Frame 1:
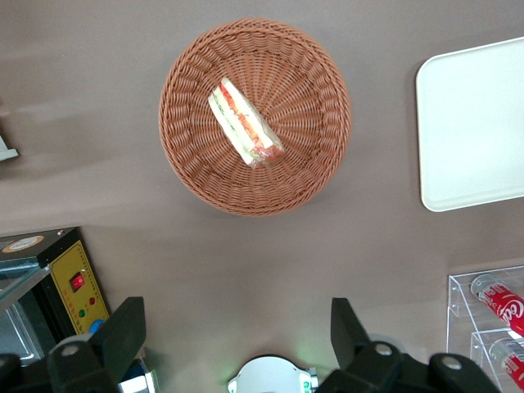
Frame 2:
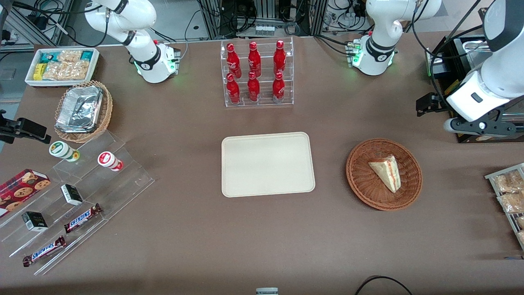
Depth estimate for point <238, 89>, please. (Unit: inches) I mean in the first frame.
19.3
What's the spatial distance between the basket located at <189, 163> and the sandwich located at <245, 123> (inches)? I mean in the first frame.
5.4
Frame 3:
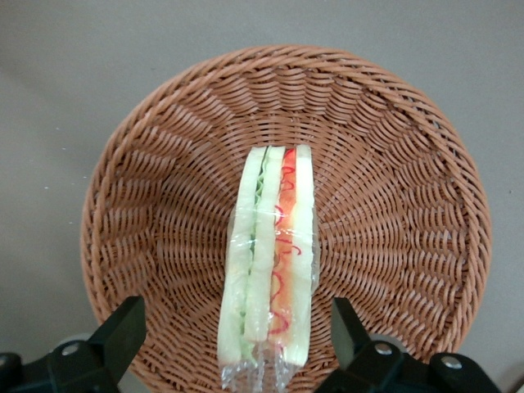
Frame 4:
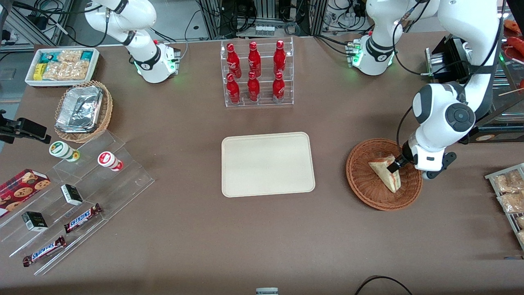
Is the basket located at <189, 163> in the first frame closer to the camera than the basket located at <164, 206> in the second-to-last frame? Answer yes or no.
no
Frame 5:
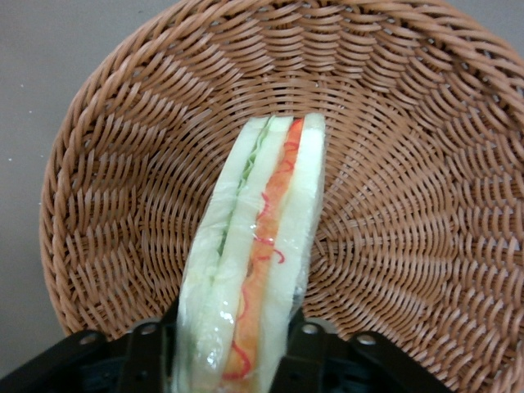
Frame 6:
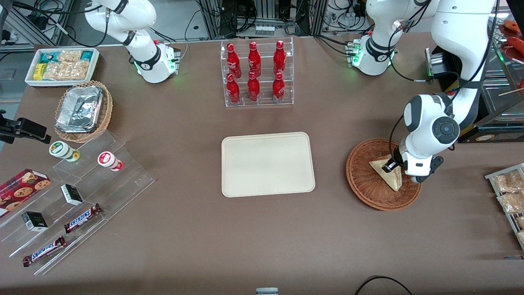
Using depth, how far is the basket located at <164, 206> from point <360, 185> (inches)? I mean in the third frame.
6.5
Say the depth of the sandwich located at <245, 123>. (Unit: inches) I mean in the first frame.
17.4
